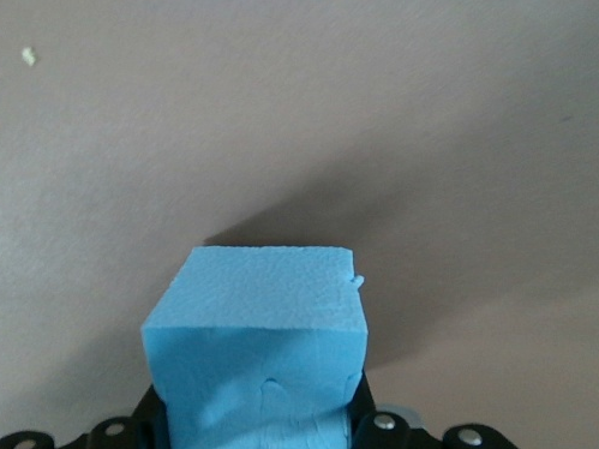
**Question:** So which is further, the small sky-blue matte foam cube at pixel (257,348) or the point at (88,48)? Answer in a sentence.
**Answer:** Checking the small sky-blue matte foam cube at pixel (257,348) against the point at (88,48), the farther from the camera turns out to be the point at (88,48).

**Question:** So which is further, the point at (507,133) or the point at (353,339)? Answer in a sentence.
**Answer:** Checking the point at (507,133) against the point at (353,339), the farther from the camera turns out to be the point at (507,133).

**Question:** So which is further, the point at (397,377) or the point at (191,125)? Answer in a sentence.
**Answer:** Checking the point at (397,377) against the point at (191,125), the farther from the camera turns out to be the point at (397,377).

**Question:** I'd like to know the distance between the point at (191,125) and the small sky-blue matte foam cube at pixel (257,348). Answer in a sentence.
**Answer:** The real-world distance between the point at (191,125) and the small sky-blue matte foam cube at pixel (257,348) is approximately 8.7 centimetres.

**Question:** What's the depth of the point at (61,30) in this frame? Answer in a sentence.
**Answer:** Seen from the camera, the point at (61,30) lies at a depth of 15.8 centimetres.

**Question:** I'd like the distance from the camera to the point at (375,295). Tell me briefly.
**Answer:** The depth of the point at (375,295) is 18.4 centimetres.

